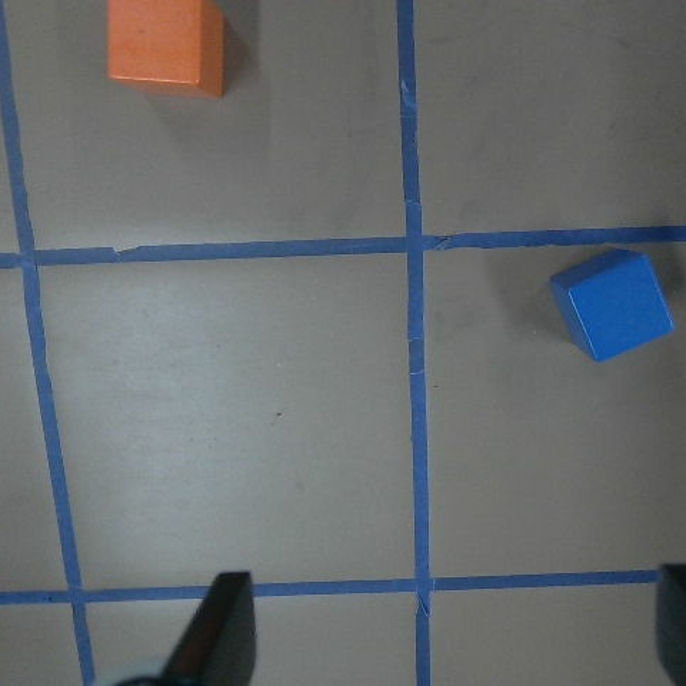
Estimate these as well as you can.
You point straight at the blue block at 609,299 after moving 10.3cm to the right and 6.1cm up.
